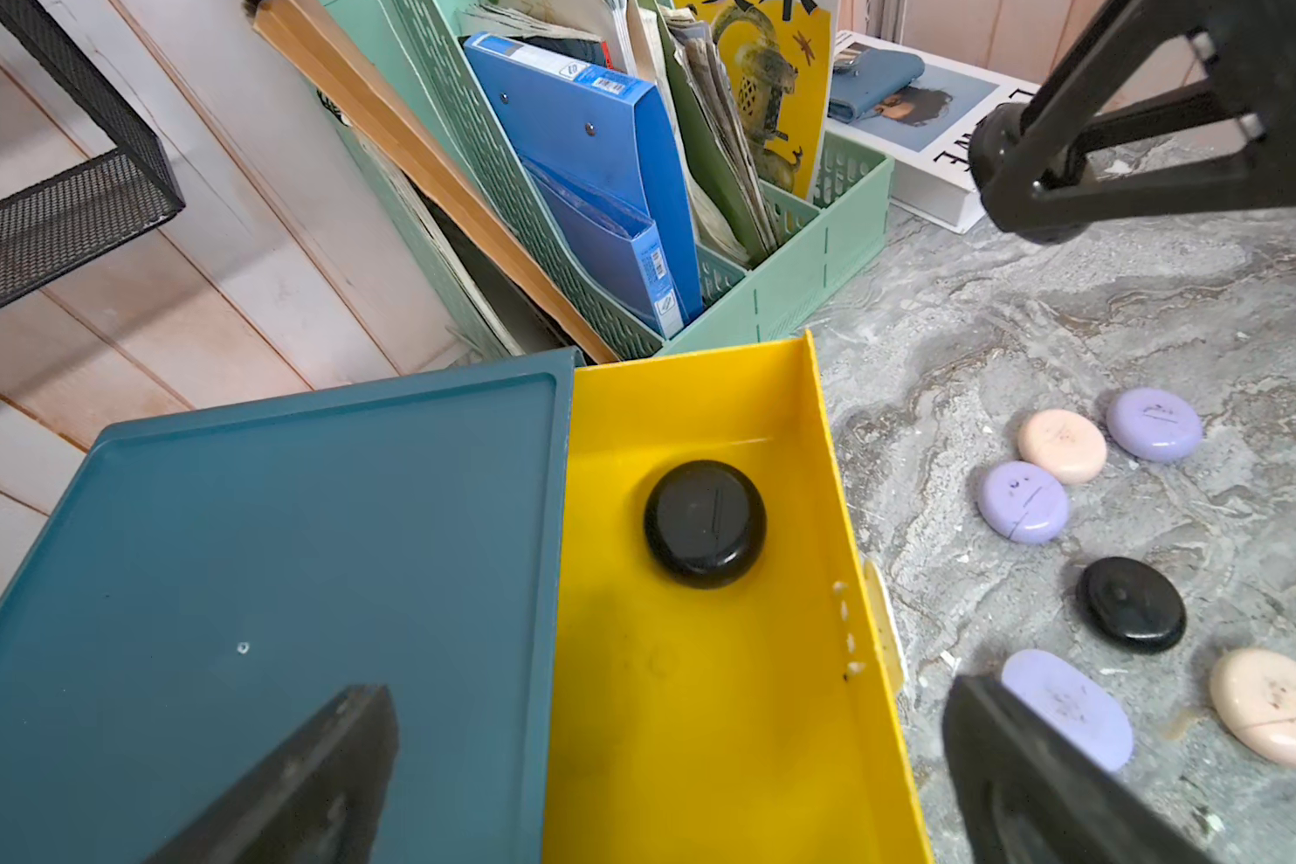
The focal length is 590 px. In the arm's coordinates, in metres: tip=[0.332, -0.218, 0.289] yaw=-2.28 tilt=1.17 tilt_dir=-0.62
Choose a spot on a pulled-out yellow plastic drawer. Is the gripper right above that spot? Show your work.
Pulled-out yellow plastic drawer: pixel (726, 743)
Where the gripper would land: (741, 790)
Gap right in the image ≈ -0.004 m
Gap up in the image ≈ 0.012 m
Image right, in the arm's axes = (cos(yaw), sin(yaw)) = (cos(-2.28), sin(-2.28)) = (-0.651, -0.759)
Image up, in the arm's axes = (-sin(yaw), cos(yaw)) = (0.759, -0.651)
Move = gap right × image right + gap up × image up = -0.004 × (-0.651, -0.759) + 0.012 × (0.759, -0.651) = (0.012, -0.005) m
Target = tip + move = (0.332, -0.218) + (0.012, -0.005) = (0.344, -0.223) m
Length of the move = √(0.012² + (-0.005)²) = 0.013 m
Lined up (within 0.02 m)? 0.013 < 0.02, so yes
